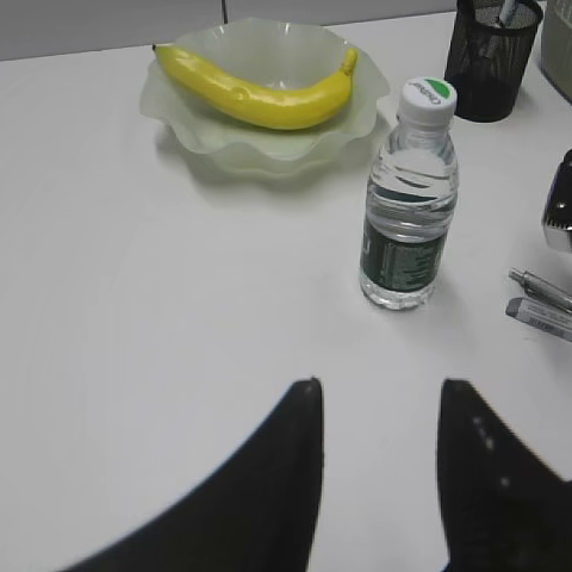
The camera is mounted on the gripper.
To grasp the bottle, the gripper must open about 0.055 metres.
The distance between the lens and the bottle is 0.343 metres.
